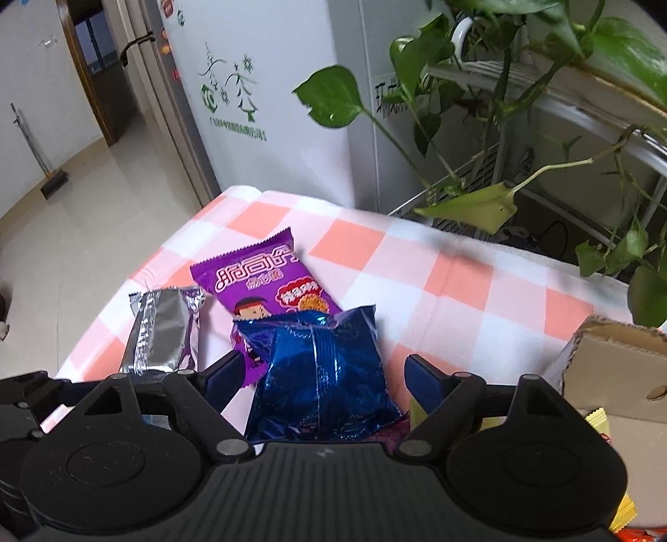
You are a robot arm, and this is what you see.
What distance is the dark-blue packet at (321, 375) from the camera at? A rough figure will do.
About 15 centimeters from the camera.

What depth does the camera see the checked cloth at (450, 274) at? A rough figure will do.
25 centimeters, roughly.

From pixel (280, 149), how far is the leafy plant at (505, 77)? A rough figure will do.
approx 28 centimeters

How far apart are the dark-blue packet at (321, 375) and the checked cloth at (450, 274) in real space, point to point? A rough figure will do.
Somewhere around 16 centimeters.

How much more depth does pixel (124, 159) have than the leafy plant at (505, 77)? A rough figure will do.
143 centimeters farther.

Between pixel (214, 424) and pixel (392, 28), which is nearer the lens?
That would be pixel (214, 424).

